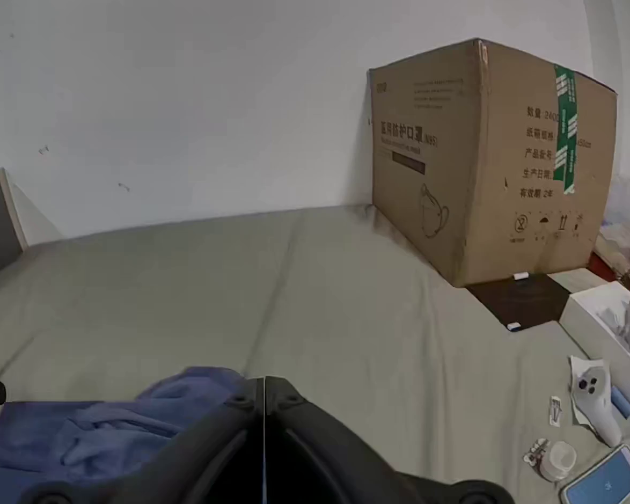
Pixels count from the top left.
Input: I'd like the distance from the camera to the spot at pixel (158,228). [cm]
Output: 99.0
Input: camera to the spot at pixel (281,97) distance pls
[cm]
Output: 94.9
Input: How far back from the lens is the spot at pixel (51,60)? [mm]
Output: 684
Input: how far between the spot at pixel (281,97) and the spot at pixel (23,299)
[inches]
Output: 40.4
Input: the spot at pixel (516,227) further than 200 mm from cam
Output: yes
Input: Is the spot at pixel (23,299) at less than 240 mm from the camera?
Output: no
